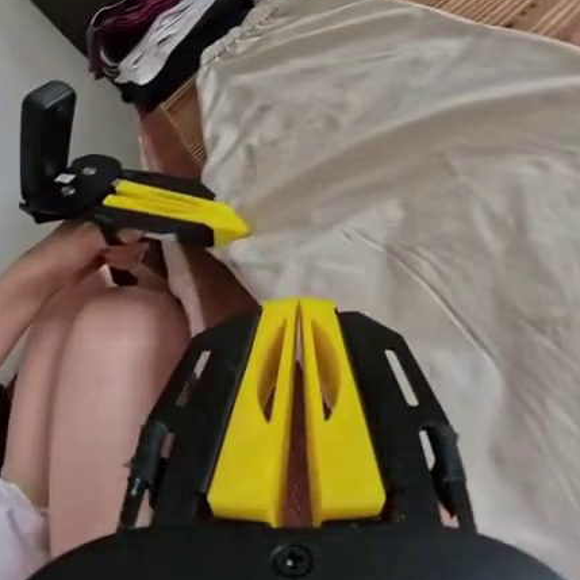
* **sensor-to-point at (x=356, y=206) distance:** 44.0 cm
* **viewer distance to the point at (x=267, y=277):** 44.9 cm
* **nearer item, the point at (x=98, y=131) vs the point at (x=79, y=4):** the point at (x=79, y=4)
